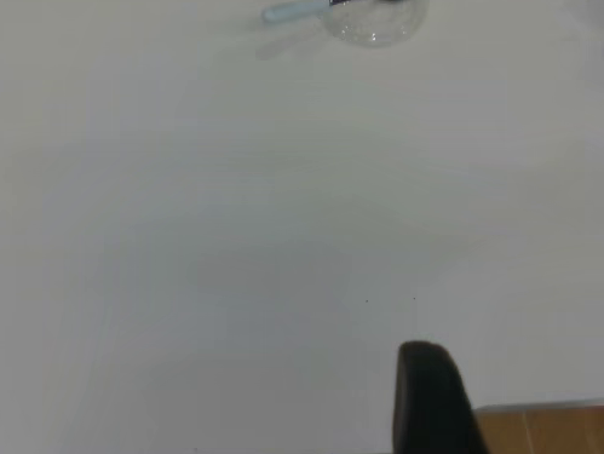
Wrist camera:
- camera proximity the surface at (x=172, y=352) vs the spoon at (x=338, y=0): The surface at (x=172, y=352).
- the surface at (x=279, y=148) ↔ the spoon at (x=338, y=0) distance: 0.142 meters.
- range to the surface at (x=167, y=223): 0.509 meters.
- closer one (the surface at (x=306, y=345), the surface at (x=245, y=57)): The surface at (x=306, y=345).
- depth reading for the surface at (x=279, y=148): 0.536 meters.
